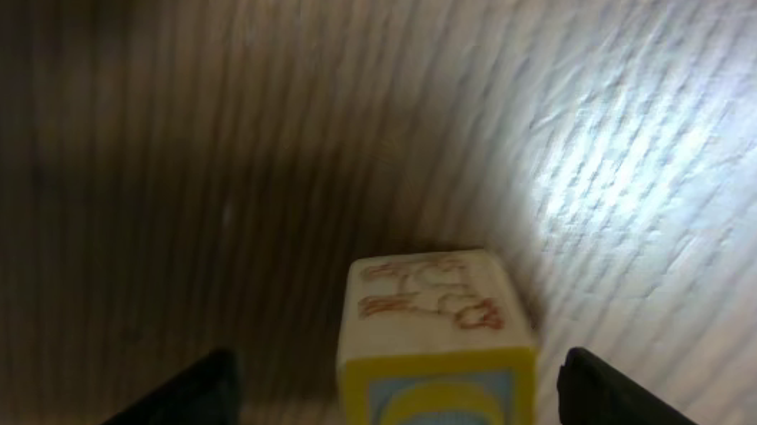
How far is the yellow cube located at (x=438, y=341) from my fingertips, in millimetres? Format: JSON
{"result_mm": 28}
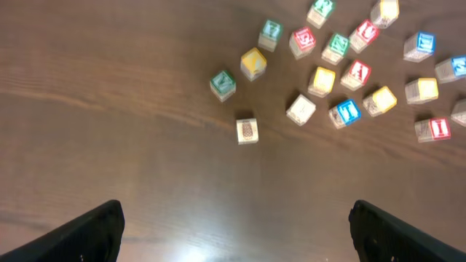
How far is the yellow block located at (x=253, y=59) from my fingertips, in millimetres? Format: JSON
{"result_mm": 313}
